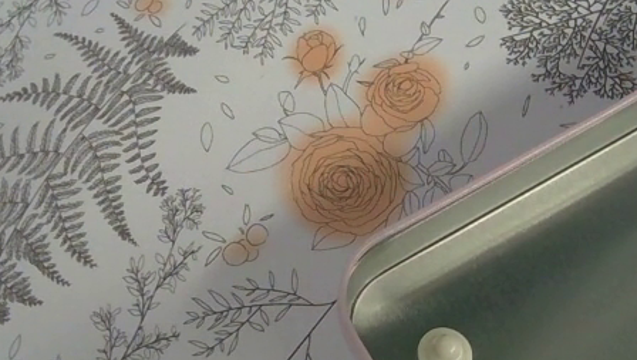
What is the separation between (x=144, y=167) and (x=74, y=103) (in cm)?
4.8

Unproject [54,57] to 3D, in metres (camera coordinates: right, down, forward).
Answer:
(-0.120, -0.056, 0.266)

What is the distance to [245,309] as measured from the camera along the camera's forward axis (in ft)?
0.710

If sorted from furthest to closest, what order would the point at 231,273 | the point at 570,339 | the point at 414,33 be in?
1. the point at 414,33
2. the point at 231,273
3. the point at 570,339

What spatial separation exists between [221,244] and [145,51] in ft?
0.313

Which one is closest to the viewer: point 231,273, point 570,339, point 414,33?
point 570,339

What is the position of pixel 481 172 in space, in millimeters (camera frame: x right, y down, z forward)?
(56, -2, 226)

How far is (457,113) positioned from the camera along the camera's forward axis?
23.6 cm

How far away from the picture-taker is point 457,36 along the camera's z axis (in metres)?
0.247

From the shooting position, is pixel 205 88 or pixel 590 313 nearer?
pixel 590 313

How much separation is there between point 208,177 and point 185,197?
0.038 feet

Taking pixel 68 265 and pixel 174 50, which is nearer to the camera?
pixel 68 265

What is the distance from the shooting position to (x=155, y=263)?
226mm

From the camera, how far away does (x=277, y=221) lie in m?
0.227

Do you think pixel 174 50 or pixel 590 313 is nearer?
pixel 590 313

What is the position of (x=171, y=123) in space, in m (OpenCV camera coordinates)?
(-0.061, -0.023, 0.247)

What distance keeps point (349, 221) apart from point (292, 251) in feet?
0.076

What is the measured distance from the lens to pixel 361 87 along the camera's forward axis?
243mm

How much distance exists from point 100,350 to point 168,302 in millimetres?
31

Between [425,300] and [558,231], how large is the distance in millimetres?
49

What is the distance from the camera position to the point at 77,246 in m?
0.231

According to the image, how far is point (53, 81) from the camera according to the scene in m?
0.261

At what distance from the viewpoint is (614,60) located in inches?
9.31
